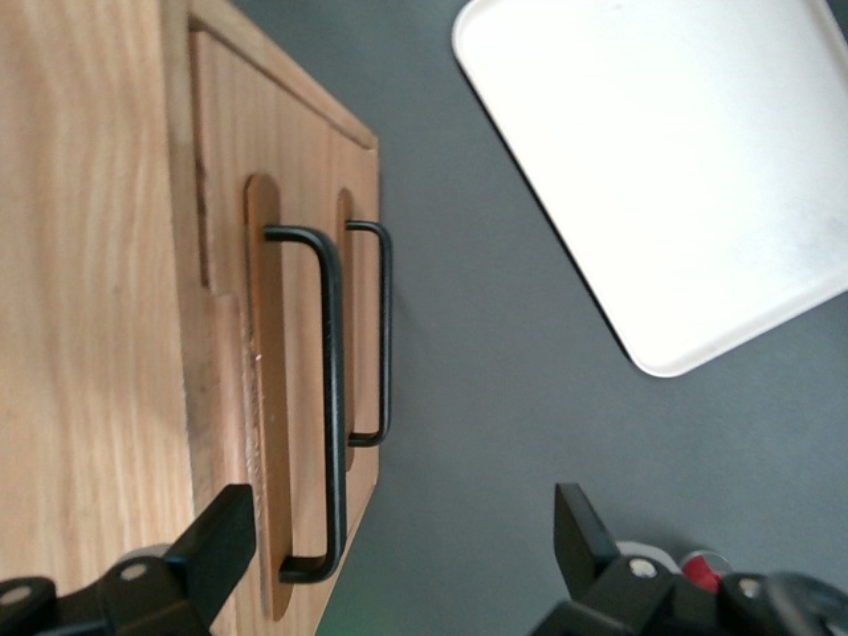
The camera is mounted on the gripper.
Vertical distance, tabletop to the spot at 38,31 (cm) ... 33
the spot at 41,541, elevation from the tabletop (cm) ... 33
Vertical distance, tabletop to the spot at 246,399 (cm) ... 30
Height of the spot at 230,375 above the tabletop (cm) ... 31
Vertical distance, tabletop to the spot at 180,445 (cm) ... 34
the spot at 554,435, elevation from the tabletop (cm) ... 0
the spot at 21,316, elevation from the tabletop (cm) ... 33
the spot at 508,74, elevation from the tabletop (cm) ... 0
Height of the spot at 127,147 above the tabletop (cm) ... 34
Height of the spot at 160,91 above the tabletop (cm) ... 34
